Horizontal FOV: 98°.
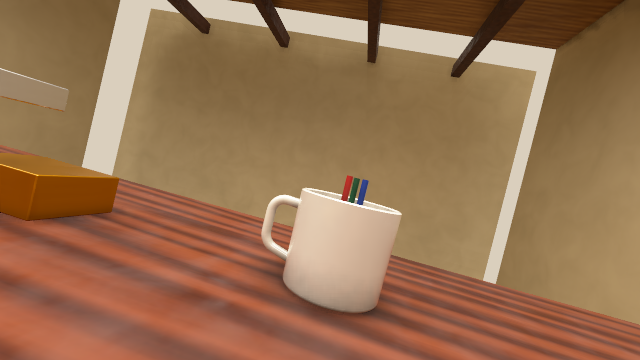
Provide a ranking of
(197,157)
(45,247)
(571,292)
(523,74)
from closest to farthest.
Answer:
(45,247) → (571,292) → (523,74) → (197,157)

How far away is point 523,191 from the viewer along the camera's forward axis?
3.391m

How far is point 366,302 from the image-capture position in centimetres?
26.7

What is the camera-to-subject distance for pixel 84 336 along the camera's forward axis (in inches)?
6.21

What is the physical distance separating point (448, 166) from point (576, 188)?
1830 millimetres

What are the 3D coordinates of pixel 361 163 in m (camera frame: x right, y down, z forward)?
(0.667, -0.265, 4.539)

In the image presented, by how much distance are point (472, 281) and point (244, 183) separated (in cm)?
462.2

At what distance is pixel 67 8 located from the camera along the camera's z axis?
12.452 feet

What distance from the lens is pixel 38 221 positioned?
0.299m

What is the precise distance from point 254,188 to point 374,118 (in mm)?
2309

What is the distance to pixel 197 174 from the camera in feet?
16.387

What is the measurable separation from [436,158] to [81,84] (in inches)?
214.85

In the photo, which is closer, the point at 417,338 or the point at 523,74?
the point at 417,338

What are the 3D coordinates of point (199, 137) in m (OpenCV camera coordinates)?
(-2.136, -0.753, 5.005)

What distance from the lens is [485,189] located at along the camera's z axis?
423.5 centimetres

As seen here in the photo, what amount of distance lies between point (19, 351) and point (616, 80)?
362.3 centimetres

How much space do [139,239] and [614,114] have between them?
3378 millimetres

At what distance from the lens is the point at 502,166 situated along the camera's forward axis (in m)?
4.205

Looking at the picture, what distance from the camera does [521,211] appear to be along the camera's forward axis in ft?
10.921

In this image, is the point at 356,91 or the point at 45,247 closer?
the point at 45,247

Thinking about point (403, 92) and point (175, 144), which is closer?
point (403, 92)

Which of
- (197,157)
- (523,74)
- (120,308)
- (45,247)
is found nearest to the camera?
(120,308)

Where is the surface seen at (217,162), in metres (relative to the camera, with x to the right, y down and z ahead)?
(-1.793, -0.306, 4.939)
